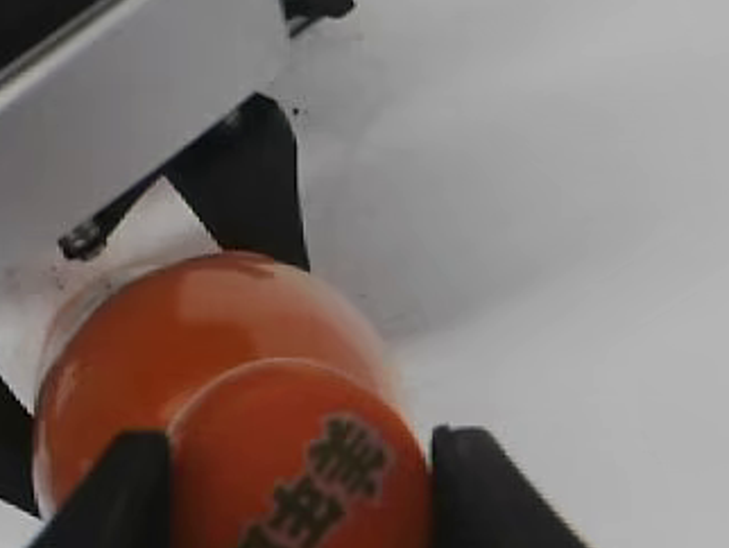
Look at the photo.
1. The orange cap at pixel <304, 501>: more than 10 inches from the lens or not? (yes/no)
no
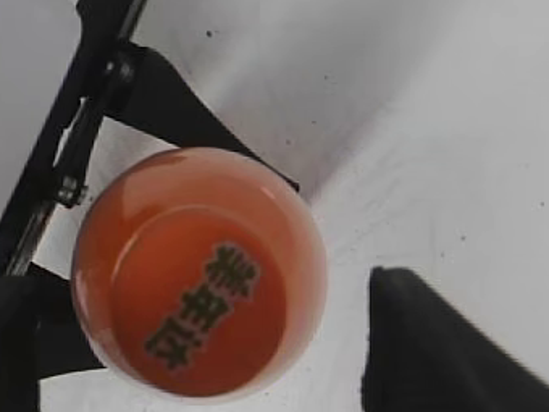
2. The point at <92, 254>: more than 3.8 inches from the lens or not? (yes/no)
yes
